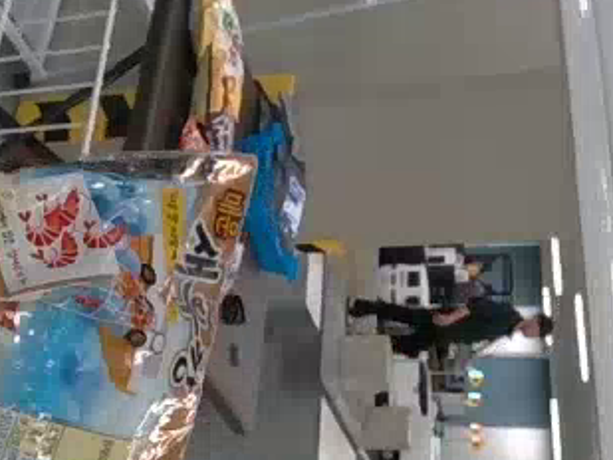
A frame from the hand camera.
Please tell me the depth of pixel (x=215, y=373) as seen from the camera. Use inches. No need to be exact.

57 in

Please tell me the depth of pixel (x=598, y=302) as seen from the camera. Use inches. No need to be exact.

13 in

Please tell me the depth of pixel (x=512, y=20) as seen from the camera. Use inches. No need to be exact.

76 in

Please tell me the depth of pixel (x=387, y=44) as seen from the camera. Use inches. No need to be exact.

78 in

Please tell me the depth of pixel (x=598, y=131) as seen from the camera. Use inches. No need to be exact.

14 in

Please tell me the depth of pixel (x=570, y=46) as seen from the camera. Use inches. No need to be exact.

15 in

